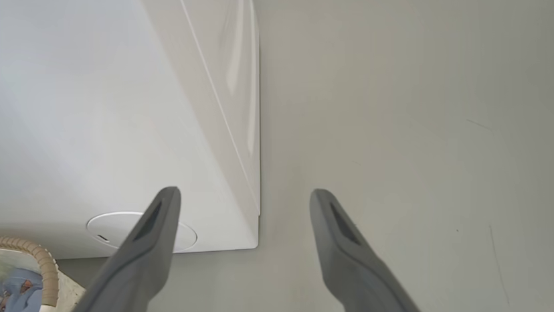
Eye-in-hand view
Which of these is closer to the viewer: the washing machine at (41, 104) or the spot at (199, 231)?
washing machine at (41, 104)

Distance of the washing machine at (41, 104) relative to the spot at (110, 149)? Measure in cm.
5.4

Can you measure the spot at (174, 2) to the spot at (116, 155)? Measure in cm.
11.6

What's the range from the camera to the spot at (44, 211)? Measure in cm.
27.5

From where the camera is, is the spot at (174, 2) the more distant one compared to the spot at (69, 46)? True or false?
True.

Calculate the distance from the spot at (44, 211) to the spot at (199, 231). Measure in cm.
14.4

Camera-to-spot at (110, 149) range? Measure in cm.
22.5

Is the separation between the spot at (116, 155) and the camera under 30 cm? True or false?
True.

